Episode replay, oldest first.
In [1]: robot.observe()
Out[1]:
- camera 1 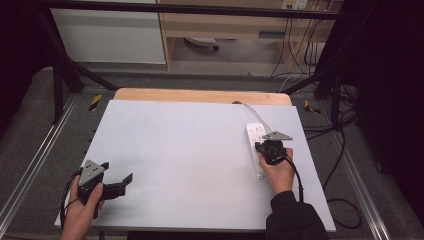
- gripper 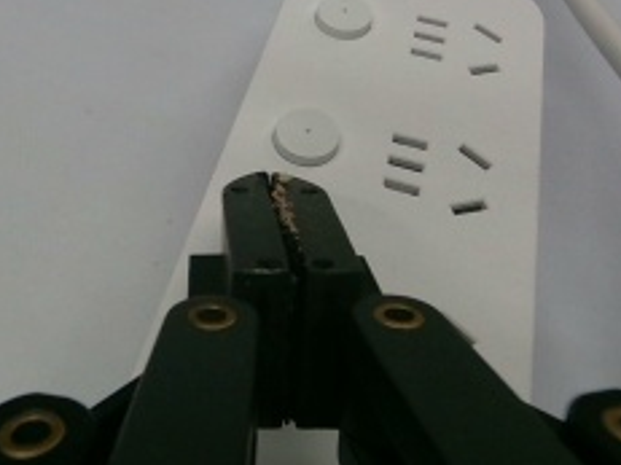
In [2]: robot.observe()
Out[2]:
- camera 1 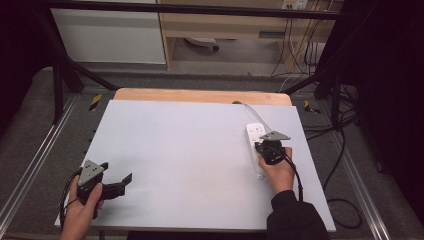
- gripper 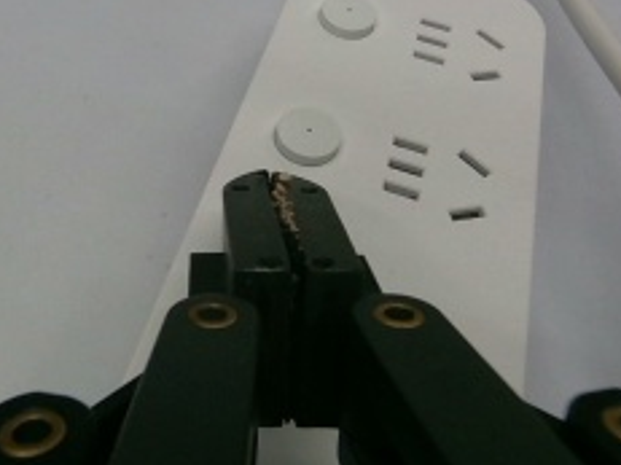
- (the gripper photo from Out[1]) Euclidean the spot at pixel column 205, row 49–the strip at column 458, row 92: 8.3 cm
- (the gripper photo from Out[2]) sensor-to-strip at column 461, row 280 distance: 12.0 cm
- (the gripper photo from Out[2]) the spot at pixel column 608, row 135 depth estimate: 19.4 cm
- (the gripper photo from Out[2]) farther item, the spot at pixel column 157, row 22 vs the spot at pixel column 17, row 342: the spot at pixel column 157, row 22
